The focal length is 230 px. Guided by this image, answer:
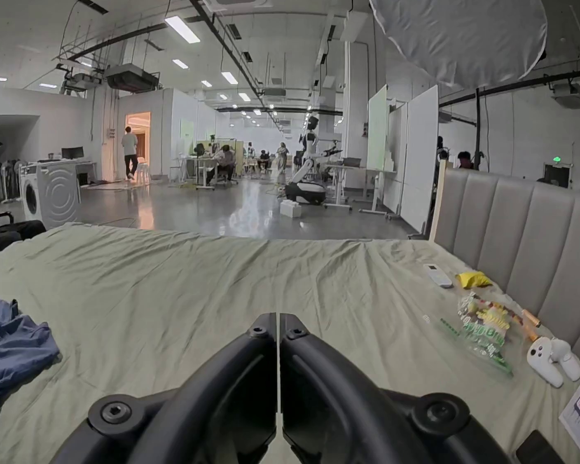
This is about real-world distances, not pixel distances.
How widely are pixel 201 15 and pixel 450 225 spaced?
195.86 inches

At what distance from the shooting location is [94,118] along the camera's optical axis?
4.680m

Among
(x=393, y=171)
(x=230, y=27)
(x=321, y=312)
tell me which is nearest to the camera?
(x=321, y=312)

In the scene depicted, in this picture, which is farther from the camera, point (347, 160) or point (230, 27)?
point (230, 27)

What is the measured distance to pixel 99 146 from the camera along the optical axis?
4.954 metres

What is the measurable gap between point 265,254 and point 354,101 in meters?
5.360

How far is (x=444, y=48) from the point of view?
2.220ft

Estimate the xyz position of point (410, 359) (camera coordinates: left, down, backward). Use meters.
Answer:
(-0.227, 0.241, -0.363)

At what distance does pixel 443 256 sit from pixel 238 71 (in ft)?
24.845

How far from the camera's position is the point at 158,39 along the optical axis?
13.786 feet

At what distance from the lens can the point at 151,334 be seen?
37.9 centimetres

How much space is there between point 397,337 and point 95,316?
25.57 inches

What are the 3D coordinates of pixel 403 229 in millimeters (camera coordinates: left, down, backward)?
(-1514, -19, -2908)

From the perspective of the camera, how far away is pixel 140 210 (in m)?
3.234

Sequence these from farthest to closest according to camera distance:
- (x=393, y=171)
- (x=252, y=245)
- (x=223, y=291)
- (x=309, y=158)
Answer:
1. (x=309, y=158)
2. (x=393, y=171)
3. (x=252, y=245)
4. (x=223, y=291)

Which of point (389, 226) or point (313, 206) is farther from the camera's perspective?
point (313, 206)

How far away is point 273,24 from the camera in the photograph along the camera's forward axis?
4.409 m

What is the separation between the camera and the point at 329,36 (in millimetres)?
4635

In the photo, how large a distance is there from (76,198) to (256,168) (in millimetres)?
5017

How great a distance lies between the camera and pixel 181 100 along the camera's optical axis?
576.9cm

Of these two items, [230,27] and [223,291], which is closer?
[223,291]

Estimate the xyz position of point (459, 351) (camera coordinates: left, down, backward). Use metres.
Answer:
(-0.348, 0.249, -0.358)

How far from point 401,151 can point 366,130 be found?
2153 millimetres
